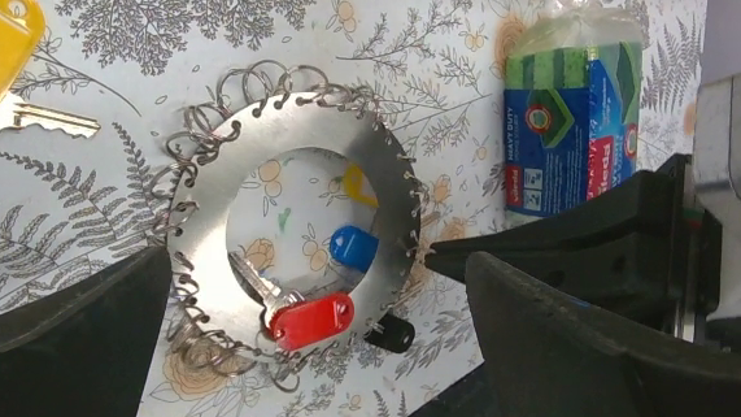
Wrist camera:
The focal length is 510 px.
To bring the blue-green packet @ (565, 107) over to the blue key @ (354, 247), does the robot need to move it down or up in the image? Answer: Down
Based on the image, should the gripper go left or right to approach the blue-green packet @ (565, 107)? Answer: Right
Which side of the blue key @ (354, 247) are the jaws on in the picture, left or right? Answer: Left
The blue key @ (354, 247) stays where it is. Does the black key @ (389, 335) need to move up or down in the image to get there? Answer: Up
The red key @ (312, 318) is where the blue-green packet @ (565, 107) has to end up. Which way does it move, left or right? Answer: Left
